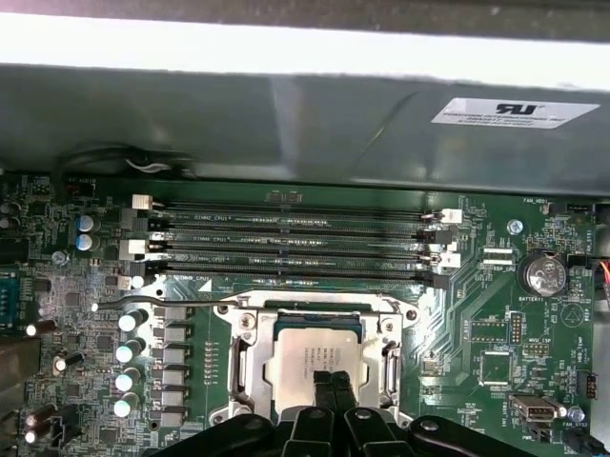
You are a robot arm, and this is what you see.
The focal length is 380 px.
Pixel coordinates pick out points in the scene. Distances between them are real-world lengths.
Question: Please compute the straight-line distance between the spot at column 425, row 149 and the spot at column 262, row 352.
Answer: approx 0.119m

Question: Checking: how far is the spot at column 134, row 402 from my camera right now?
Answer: Approximately 0.184m.

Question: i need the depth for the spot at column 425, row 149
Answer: The depth is 0.120m.

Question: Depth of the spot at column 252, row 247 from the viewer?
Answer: Roughly 0.187m from the viewpoint.

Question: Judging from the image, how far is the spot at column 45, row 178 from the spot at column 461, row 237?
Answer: Roughly 0.212m in a straight line.

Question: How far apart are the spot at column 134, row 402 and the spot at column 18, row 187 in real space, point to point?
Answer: I get 0.122m.

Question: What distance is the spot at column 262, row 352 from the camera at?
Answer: 0.181m from the camera.

